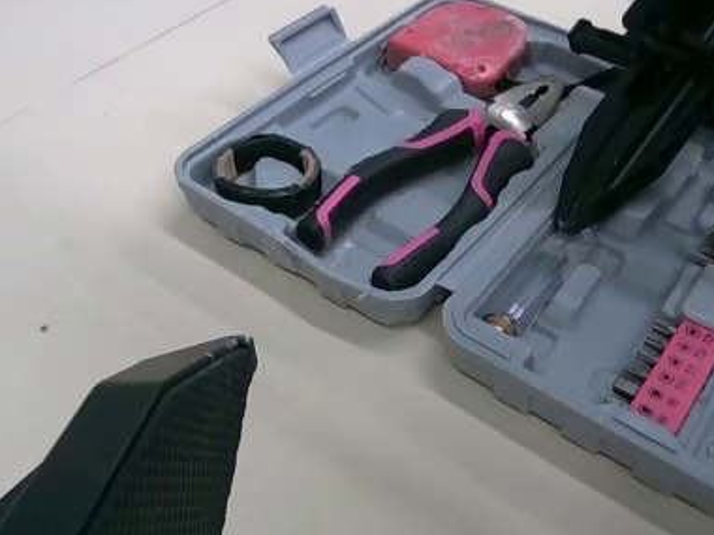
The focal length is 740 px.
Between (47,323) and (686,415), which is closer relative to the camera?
(686,415)

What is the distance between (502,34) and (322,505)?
25.0cm

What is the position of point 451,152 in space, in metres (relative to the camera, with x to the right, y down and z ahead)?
(0.041, -0.048, 0.313)

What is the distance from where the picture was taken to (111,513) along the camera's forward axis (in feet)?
0.214

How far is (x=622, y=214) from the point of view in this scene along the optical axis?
0.281 m

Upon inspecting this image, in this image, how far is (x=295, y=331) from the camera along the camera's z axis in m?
0.268

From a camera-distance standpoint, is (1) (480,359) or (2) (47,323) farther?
(2) (47,323)

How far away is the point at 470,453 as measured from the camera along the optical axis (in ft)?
0.755

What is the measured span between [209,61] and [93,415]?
351 mm

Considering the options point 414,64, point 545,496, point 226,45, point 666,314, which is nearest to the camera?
point 545,496

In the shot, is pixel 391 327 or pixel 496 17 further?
pixel 496 17

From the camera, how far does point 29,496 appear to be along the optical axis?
0.065 meters

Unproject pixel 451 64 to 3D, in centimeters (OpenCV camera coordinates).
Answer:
(4.6, -9.6, 35.2)

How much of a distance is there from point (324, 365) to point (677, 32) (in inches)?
6.68

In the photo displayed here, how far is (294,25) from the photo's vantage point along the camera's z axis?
1.122 feet

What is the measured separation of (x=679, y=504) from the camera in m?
0.212

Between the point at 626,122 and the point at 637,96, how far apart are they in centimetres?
1.1

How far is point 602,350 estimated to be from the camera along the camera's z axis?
24.4cm

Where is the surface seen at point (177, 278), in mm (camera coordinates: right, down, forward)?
(-67, 5, 289)

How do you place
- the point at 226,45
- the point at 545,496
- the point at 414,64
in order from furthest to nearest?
1. the point at 226,45
2. the point at 414,64
3. the point at 545,496

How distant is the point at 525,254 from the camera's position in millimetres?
267

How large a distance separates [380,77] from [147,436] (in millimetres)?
303

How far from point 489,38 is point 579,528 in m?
0.244
